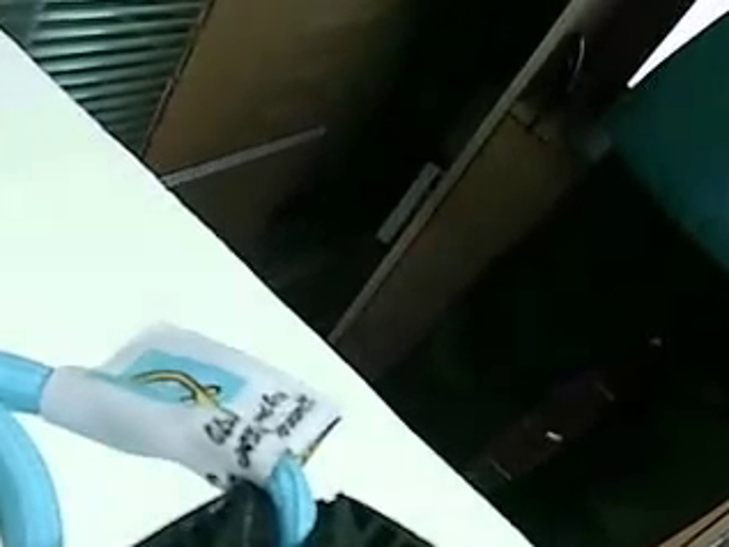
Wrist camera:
what is distance of the surface at (293, 230) to the camera
[feet]
6.8
what is distance of the surface at (373, 309) to the camera
[feet]
4.9
what is distance of the surface at (534, 405) to the camera
[feet]
3.7
what is distance of the surface at (596, 375) to the camera
[feet]
3.5
what is distance of the surface at (576, 283) to the camera
[feet]
3.4
